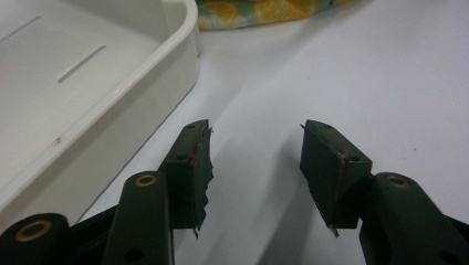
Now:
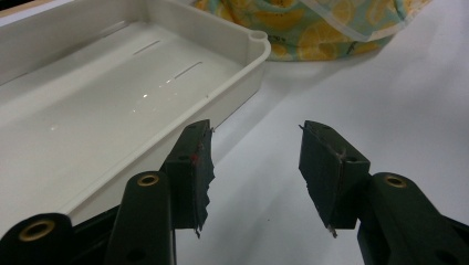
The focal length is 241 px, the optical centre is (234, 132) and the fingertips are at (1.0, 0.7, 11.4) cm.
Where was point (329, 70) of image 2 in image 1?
[307, 31]
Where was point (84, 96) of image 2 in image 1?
out of view
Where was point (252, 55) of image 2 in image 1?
[172, 25]
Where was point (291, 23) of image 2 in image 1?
out of view
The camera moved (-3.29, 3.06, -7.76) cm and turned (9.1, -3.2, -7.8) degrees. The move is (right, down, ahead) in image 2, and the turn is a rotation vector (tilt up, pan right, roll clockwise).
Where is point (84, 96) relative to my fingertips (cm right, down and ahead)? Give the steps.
Match in image 1: out of view, so can't triangulate
Depth ≈ 21.0 cm
Right of the camera = (x - centre x) * depth / focal length = (84 - 234) * 21.0 / 241 = -13.1 cm
Down from the camera = (y - centre y) * depth / focal length = (96 - 132) * 21.0 / 241 = -3.1 cm
Offset = (right, down, depth) - fingertips = (-13.1, -3.1, 21.0) - (1.0, 0.7, 11.4) = (-14.1, -3.8, 9.6) cm
Would closing now pinch that exact spot? no
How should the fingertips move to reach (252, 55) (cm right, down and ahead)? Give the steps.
Match in image 1: (172, 25)
Lens distortion: small
With the camera's turn undone = (172, 25) rotated by (-9.1, 3.2, 7.8) degrees = (201, 63)
Parallax in x = 201 - 252 = -51 px
Pixels from centre = 201 - 234 = -33 px
Depth = (focal length * move right - pixels from centre * move ahead) / parallax = (241 * (-3.29) - (-33) * (-7.76)) / (-51) = (-792.89 - 256.08) / (-51) = -1048.97 / (-51) = 20.6 cm
Right of the camera = (x - centre x) * depth / focal length = (252 - 234) * 20.6 / 241 = 1.5 cm
Down from the camera = (y - centre y) * depth / focal length = (55 - 132) * 20.6 / 241 = -6.6 cm
Offset = (right, down, depth) - fingertips = (1.5, -6.6, 20.6) - (1.0, 0.7, 11.4) = (0.5, -7.3, 9.2) cm
Would closing now pinch that exact spot? no
